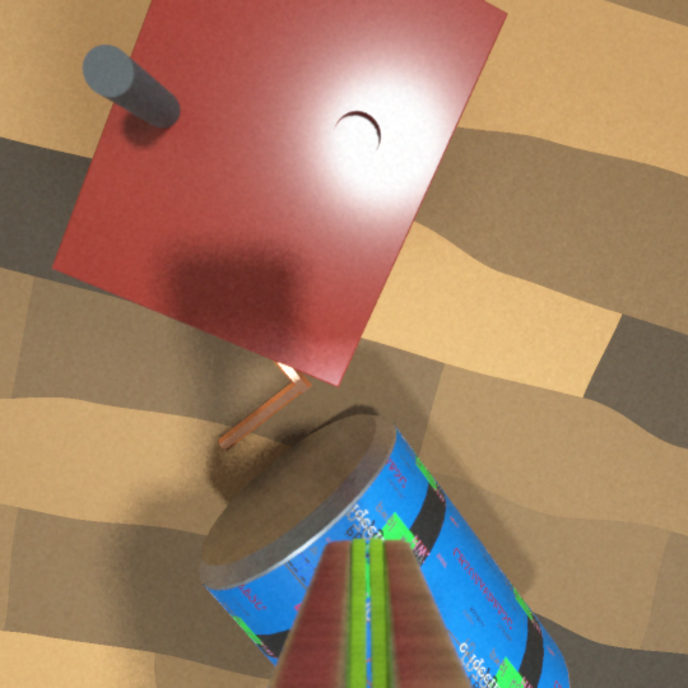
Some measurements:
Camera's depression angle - 79 deg
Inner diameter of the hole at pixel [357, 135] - 0.012 m
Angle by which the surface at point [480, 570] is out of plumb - 24 deg
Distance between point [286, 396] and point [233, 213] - 0.082 m
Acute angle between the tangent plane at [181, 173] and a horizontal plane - 0 deg
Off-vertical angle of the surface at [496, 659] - 50 deg
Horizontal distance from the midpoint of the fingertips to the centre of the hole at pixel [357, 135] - 0.078 m
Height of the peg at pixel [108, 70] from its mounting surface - 0.039 m
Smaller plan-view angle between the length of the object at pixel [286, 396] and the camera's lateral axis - 38 deg
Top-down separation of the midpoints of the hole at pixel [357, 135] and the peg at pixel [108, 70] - 0.048 m
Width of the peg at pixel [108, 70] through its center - 0.009 m
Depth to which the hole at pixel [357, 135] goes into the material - 0.005 m
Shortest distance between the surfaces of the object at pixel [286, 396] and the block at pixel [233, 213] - 0.008 m
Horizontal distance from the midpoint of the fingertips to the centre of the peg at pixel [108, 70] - 0.095 m
